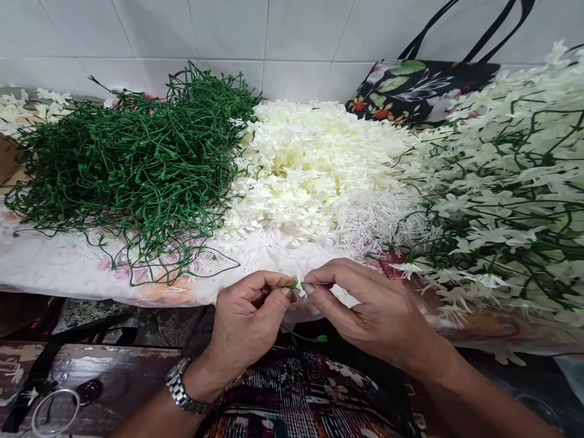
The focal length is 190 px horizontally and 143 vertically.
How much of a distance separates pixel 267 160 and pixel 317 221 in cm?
13.7

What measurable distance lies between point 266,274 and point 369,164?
0.30m

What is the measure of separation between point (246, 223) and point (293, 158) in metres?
0.15

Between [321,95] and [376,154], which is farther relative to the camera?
[321,95]

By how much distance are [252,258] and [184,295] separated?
3.90 inches

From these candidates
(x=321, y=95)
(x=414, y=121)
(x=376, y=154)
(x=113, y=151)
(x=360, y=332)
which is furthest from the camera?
(x=321, y=95)

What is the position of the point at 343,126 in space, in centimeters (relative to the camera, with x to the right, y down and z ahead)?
(7.4, -18.9, 33.0)

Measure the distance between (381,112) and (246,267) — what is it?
1.662 feet

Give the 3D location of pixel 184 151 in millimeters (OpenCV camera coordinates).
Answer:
(-137, -115, 223)

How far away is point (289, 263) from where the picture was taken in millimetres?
254

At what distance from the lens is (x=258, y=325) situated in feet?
0.47

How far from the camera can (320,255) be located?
0.28m

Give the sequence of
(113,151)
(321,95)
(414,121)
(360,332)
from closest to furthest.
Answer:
(360,332), (113,151), (414,121), (321,95)

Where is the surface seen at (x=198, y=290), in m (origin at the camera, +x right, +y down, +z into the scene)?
(-0.109, 0.114, 0.208)

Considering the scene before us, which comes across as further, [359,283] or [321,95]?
[321,95]

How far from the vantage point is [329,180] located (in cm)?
29.6

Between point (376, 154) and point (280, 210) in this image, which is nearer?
point (280, 210)

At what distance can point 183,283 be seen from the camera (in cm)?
20.6

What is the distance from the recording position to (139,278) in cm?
19.8

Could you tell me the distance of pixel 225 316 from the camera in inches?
5.78

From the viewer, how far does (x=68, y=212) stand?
21.4 cm

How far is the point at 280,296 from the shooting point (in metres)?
0.17

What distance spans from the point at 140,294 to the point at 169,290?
0.116 ft
